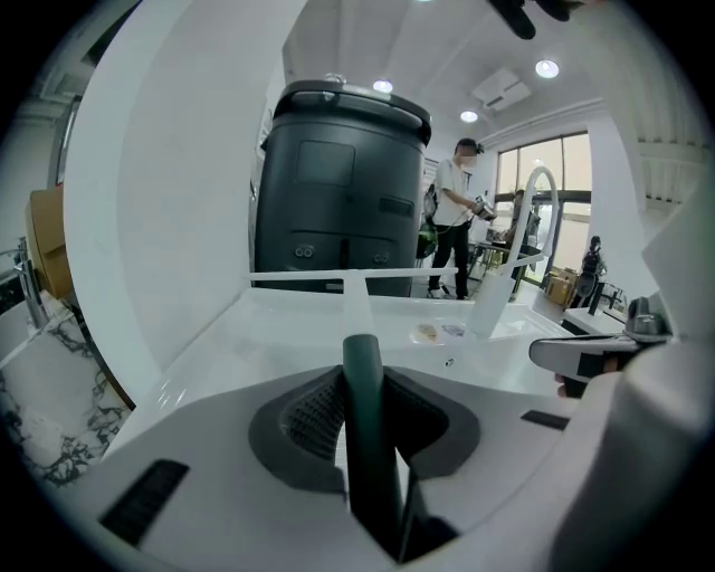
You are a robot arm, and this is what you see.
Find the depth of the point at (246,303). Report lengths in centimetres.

Depth: 24.7 cm.

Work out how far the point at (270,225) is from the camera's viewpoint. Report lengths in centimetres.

I'd say 43.1 cm.

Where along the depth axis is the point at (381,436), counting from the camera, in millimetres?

Somewhere near 72 mm.

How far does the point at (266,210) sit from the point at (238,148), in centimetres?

Straight line: 24.9 cm.

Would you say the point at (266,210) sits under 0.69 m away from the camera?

yes

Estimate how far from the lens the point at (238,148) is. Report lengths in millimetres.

Roughly 186 mm.

